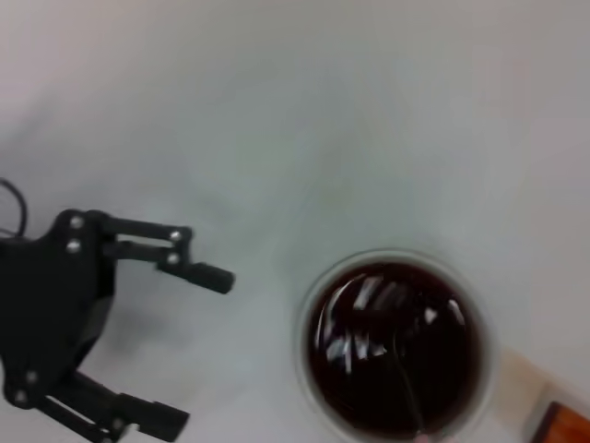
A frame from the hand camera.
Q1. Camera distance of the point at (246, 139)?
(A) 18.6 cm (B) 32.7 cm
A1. (B) 32.7 cm

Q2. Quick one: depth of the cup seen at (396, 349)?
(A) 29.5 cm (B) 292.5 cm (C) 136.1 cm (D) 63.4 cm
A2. (A) 29.5 cm

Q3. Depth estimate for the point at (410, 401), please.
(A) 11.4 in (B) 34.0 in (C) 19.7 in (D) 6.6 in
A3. (A) 11.4 in

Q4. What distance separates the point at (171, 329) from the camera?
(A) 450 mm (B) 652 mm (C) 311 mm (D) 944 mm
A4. (C) 311 mm

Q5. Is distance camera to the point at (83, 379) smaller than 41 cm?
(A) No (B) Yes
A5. (B) Yes

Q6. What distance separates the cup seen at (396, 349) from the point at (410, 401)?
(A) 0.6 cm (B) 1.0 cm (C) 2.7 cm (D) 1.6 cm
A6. (C) 2.7 cm

